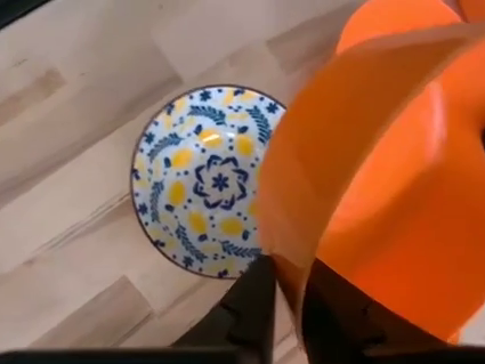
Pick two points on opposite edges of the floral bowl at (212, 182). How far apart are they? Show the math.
Actual size ≈ 11.5 cm
Edges: (184, 268), (217, 86)
Apparent size = sqrt((217 - 184)^2 + (268 - 86)^2) = 185 px
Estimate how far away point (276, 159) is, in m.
0.10
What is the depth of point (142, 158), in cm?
22.7
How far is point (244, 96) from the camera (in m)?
0.23
